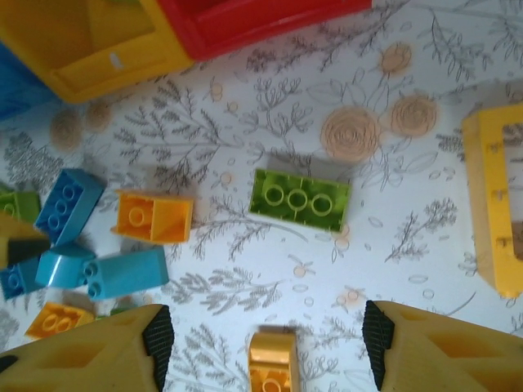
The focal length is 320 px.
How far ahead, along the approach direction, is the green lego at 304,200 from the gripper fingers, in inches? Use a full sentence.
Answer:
The approach-axis offset between the TCP and the green lego at 304,200 is 4.7 in.
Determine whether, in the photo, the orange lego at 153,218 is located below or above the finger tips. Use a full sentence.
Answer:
In the photo, the orange lego at 153,218 is above the finger tips.
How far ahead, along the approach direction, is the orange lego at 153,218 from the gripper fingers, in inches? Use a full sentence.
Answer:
The approach-axis offset between the TCP and the orange lego at 153,218 is 4.9 in.
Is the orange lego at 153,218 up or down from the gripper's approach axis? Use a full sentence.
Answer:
For pointing at the orange lego at 153,218, the required vertical shift in the gripper's frame is down.
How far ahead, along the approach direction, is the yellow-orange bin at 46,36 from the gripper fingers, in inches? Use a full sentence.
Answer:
The approach-axis offset between the TCP and the yellow-orange bin at 46,36 is 7.8 in.
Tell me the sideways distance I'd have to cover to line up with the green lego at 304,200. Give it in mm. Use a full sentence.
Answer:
The lateral offset of the green lego at 304,200 from the gripper fingertips is 26 mm right.
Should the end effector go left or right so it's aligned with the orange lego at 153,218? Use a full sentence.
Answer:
Relative to my fingers, the orange lego at 153,218 is on my left.
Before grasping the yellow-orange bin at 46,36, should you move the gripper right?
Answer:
no
